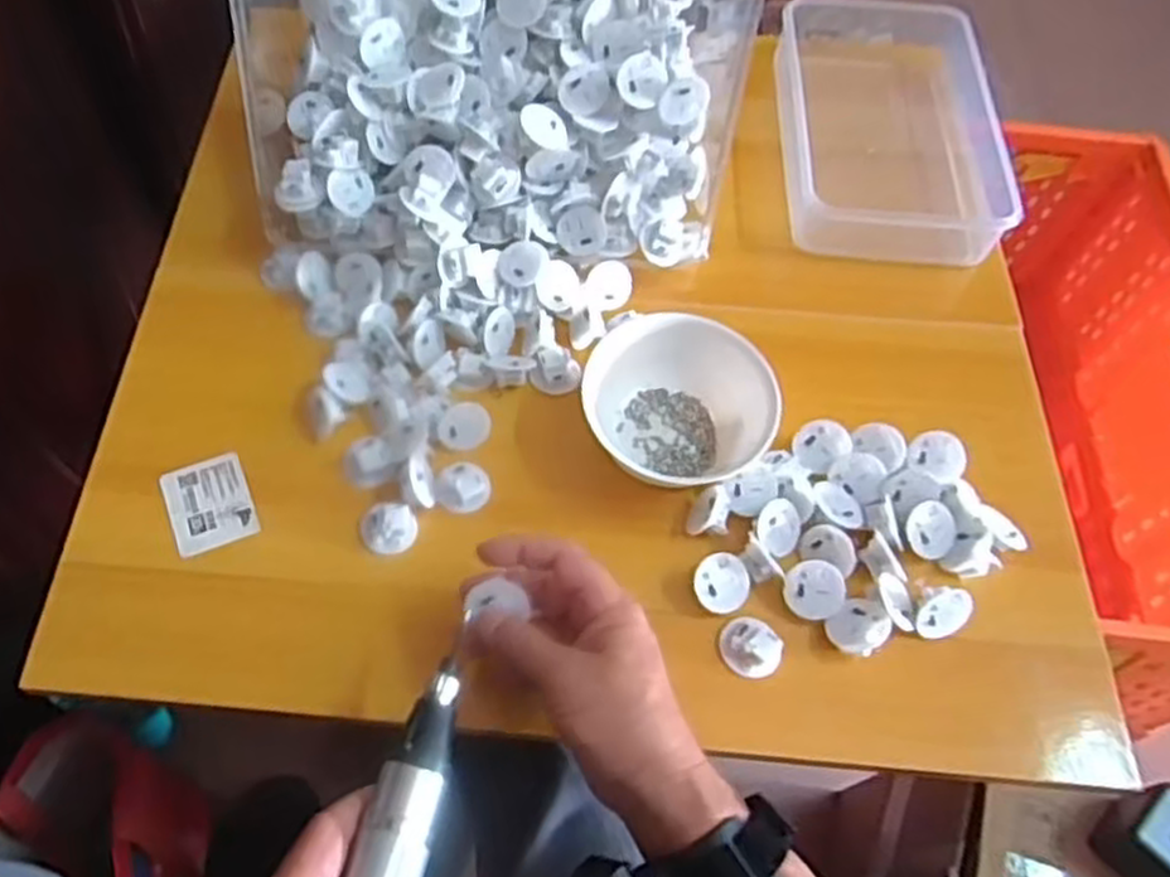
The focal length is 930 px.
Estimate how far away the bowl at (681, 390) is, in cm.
59.0
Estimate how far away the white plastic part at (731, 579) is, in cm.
54.3
